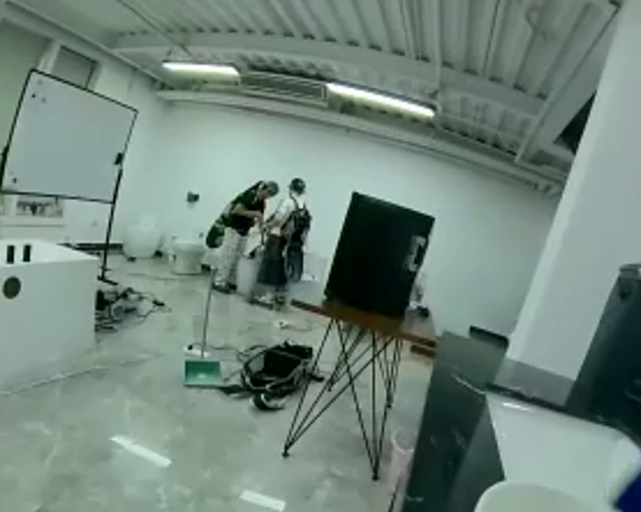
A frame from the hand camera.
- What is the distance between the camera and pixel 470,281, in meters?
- about 4.238 m
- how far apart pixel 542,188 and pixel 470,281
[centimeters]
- about 157.8 cm
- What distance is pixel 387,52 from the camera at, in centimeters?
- about 359.5 cm
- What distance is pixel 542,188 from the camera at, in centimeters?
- about 405.3 cm
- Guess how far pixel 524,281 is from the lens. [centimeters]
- about 397.0 cm
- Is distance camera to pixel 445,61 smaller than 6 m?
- yes
